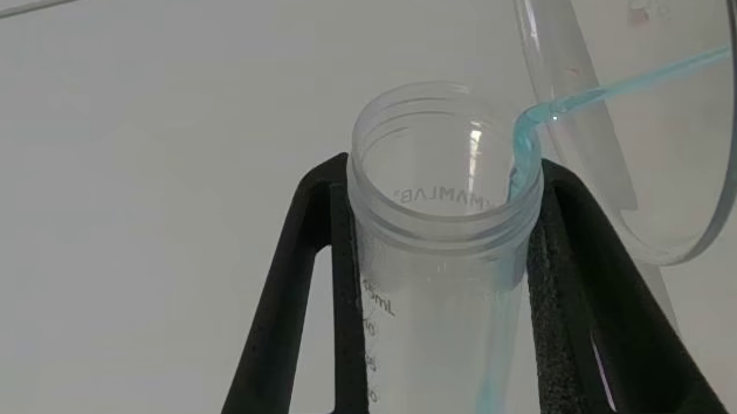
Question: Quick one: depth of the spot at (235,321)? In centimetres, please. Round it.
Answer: 38 centimeters

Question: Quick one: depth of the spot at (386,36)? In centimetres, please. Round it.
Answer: 41 centimeters

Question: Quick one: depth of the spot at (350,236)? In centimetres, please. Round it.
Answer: 12 centimeters

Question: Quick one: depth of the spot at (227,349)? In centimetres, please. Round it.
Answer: 38 centimeters

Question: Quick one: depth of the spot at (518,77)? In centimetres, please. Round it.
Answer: 41 centimeters

